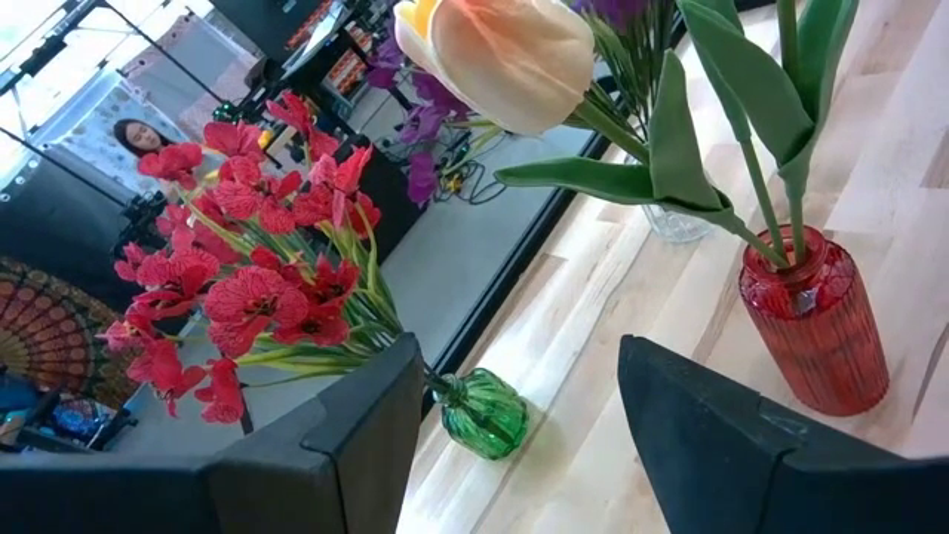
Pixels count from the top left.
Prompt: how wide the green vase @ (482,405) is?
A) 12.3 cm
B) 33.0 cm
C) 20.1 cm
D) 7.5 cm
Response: D) 7.5 cm

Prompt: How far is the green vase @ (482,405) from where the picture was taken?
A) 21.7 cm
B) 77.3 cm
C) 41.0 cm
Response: C) 41.0 cm

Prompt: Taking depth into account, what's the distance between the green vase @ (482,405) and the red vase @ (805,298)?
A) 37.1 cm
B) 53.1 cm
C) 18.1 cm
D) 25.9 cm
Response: D) 25.9 cm

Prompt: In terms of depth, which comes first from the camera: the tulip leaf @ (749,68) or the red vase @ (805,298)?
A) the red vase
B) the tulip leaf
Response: B) the tulip leaf

